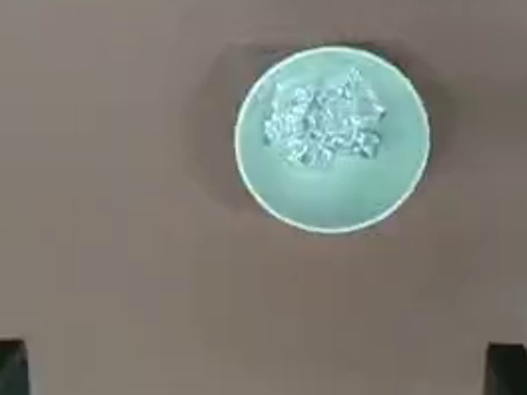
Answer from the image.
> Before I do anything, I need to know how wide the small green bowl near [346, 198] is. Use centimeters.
12.4 centimeters.
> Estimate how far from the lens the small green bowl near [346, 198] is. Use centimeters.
50.7 centimeters.
